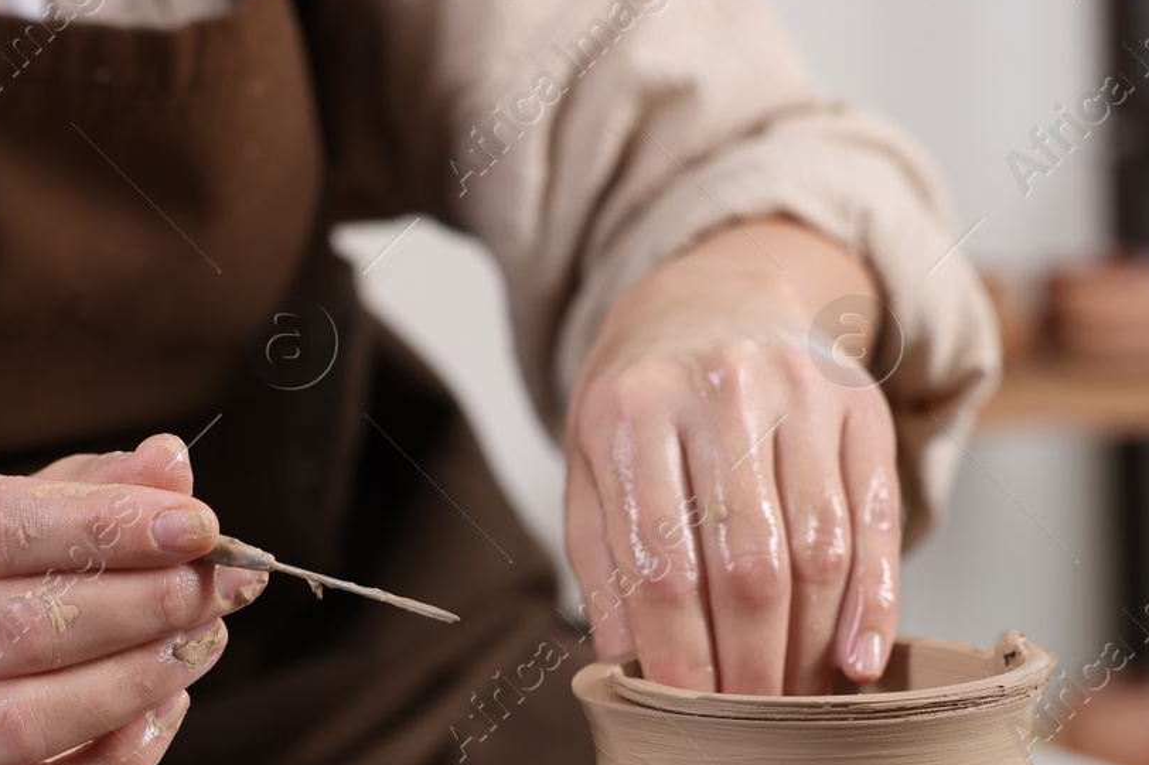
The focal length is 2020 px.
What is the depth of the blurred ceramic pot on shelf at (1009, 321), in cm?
268.6
